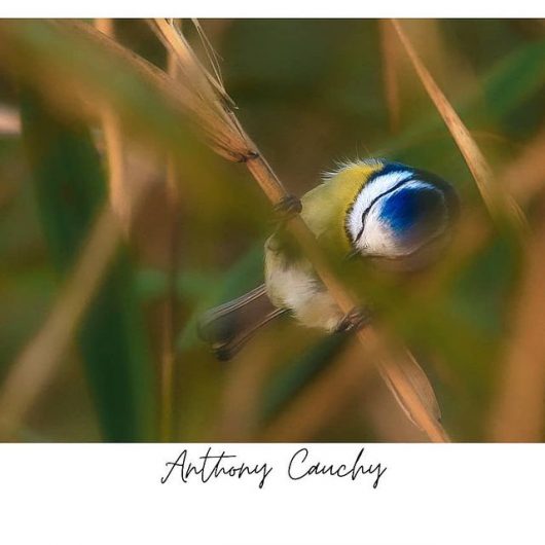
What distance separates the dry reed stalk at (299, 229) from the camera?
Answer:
36.9 cm
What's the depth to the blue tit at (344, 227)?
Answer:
36.9 cm
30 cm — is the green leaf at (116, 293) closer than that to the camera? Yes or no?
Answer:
No
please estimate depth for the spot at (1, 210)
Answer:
37.0 cm
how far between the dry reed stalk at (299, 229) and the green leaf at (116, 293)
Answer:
7.1 cm
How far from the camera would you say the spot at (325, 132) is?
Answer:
37.2 cm
